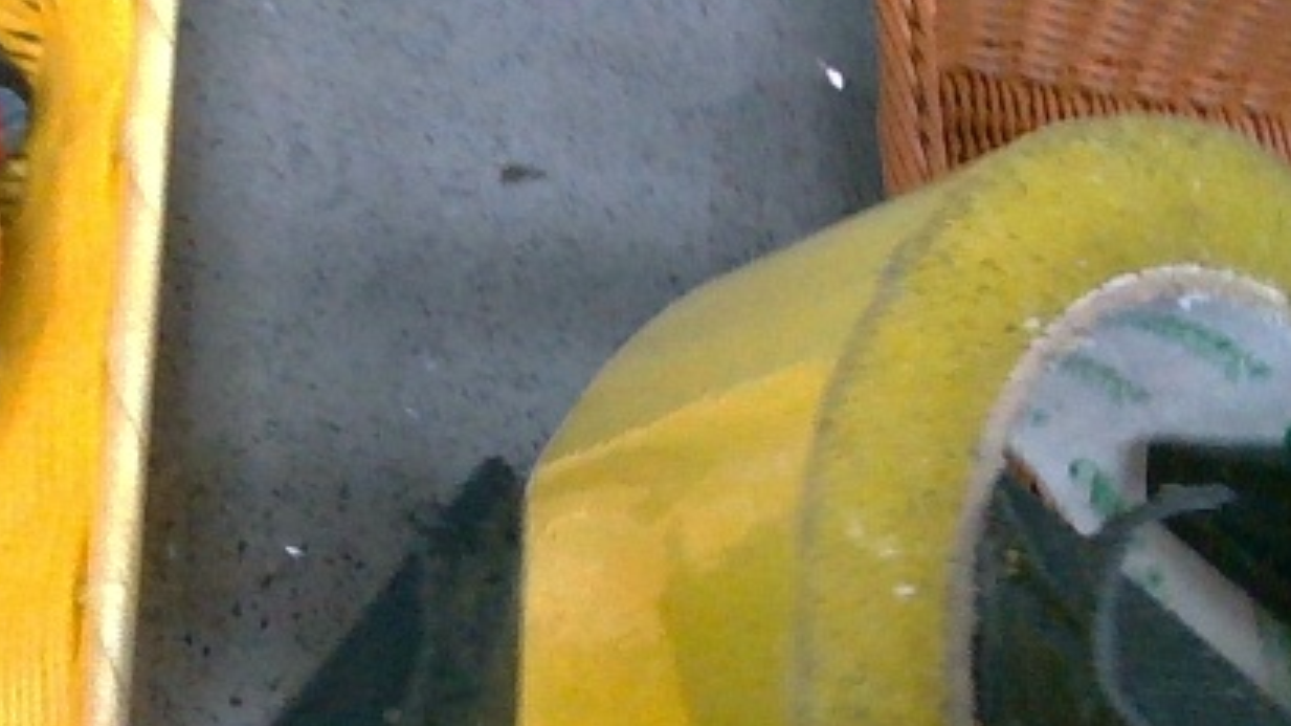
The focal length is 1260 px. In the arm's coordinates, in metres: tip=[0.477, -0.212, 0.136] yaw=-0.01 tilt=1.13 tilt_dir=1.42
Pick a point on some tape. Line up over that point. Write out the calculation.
Tape: at (702, 570)
Where the gripper would land: (730, 503)
Offset right in the picture ≈ -0.003 m
Offset up in the picture ≈ -0.007 m
Picture right, in the arm's axes = (cos(yaw), sin(yaw)) = (cos(-0.01), sin(-0.01)) = (1.000, -0.010)
Picture up, in the arm's axes = (-sin(yaw), cos(yaw)) = (0.010, 1.000)
Move = offset right * picture right + offset up * picture up = -0.003 * (1.000, -0.010) + (-0.007) * (0.010, 1.000) = (-0.003, -0.007) m
New position = tip + move = (0.477, -0.212) + (-0.003, -0.007) = (0.474, -0.219) m
Length of the move = sqrt((-0.003)^2 + (-0.007)^2) = 0.008 m
Lined up already (within 0.02 m)? 0.008 < 0.02, so yes
